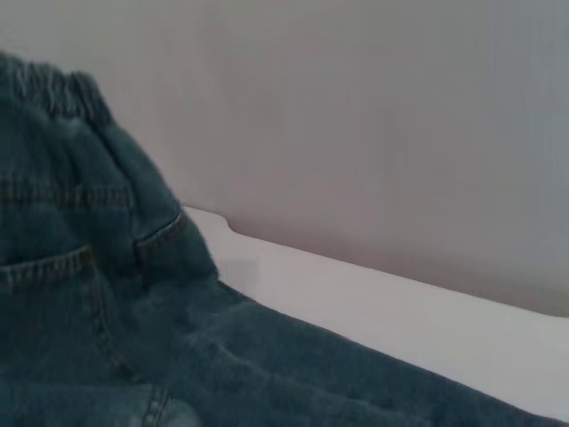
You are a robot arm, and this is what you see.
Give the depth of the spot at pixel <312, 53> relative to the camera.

I'd estimate 16.2 inches.

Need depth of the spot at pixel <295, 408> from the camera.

About 12.6 inches.

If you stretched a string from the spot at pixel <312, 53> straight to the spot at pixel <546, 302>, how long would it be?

9.8 inches or so.

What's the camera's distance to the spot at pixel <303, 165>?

Approximately 18.6 inches.

